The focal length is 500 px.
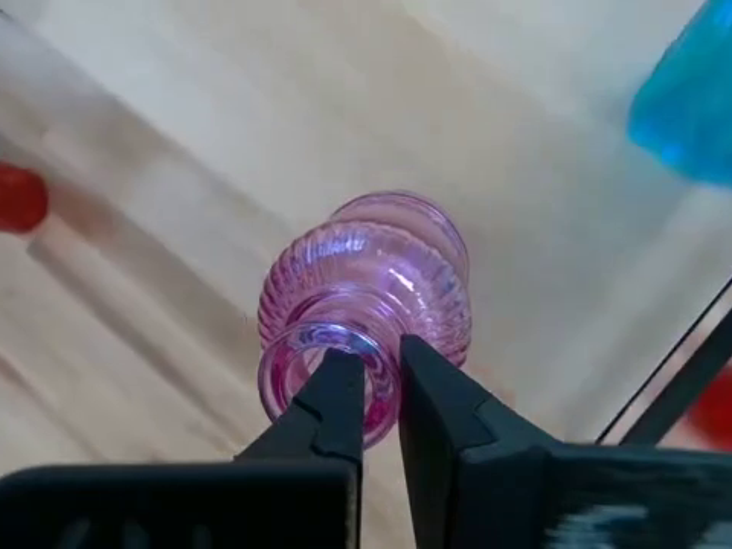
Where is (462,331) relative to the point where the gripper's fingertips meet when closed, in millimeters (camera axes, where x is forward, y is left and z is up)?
(18, -22, 4)

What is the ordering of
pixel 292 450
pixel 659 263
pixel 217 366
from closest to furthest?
pixel 292 450 → pixel 659 263 → pixel 217 366

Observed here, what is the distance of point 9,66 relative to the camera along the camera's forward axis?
0.423 meters

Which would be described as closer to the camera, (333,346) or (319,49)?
(333,346)

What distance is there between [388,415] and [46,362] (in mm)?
432

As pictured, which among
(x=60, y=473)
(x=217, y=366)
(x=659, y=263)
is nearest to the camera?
(x=60, y=473)

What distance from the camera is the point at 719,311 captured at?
22.3cm

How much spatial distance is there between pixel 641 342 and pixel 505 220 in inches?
3.13

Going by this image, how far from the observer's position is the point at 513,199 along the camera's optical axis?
0.234m

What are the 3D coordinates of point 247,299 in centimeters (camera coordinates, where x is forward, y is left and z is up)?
(39.7, 9.7, -2.0)

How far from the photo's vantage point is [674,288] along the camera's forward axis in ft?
0.739

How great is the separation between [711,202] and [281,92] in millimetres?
202

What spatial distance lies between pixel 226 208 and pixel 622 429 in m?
0.312

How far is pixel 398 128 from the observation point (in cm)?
24.0

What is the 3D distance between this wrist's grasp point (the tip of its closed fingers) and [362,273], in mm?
22

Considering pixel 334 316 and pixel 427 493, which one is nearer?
pixel 427 493

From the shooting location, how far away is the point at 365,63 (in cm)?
24.3

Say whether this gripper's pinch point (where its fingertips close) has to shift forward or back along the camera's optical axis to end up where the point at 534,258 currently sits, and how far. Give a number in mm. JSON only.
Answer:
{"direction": "forward", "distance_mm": 123}

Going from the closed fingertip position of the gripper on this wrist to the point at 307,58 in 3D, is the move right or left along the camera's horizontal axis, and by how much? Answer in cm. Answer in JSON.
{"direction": "left", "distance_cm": 3.2}

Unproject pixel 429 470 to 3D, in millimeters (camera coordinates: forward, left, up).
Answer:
(73, -9, -28)

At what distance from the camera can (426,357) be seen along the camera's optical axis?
0.308 feet

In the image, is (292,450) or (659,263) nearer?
(292,450)

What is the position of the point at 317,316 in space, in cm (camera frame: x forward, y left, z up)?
(10.9, 1.1, -0.9)

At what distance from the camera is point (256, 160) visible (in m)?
0.247

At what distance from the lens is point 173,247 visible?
0.404 meters

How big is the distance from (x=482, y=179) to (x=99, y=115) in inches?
13.78
